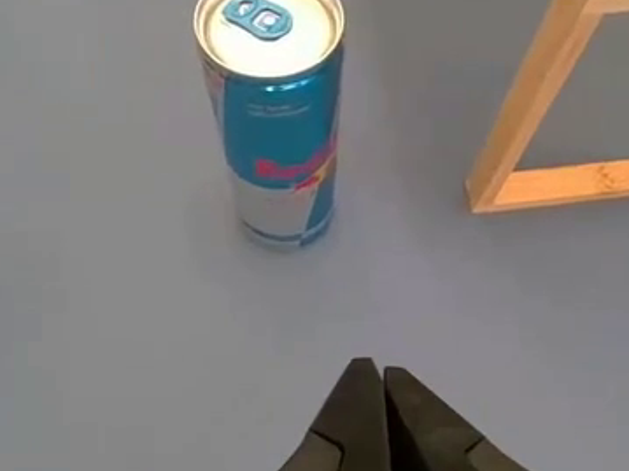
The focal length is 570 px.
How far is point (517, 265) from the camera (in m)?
0.310
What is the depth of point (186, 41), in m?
0.359
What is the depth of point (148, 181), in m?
0.322
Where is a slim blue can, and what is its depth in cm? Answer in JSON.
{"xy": [270, 20], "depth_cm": 19.6}
